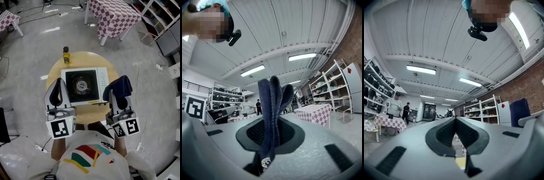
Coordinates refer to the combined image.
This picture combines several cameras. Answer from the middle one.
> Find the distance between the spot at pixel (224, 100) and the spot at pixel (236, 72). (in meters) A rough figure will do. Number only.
1.54
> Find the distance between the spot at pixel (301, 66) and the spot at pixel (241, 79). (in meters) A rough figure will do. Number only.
3.97
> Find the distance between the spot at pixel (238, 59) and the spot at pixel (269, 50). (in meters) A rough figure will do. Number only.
1.30
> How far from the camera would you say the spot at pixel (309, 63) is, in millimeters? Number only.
2699
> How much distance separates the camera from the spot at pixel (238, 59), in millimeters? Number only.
1756
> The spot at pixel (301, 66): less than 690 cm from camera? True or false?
true
